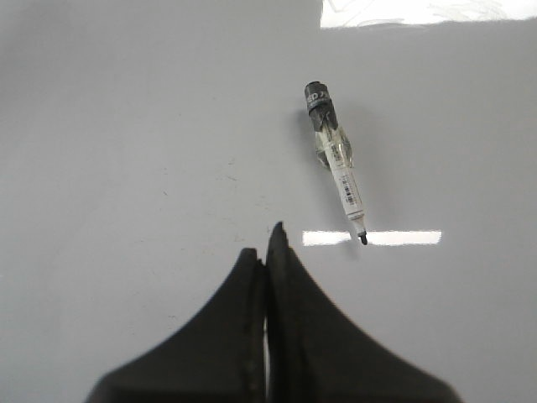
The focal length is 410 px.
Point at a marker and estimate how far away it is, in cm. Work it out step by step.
Position in the image: (334, 151)
Edge pixels: (316, 82), (352, 222)
Apparent span = sqrt((352 - 316)^2 + (222 - 82)^2) = 145 px
Physical span: about 11.6 cm
Depth = focal length * physical span / apparent span = 410 * 11.6 / 145 = 32.8 cm
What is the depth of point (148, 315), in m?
0.331
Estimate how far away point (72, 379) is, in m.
0.323
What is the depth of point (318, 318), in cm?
8.2
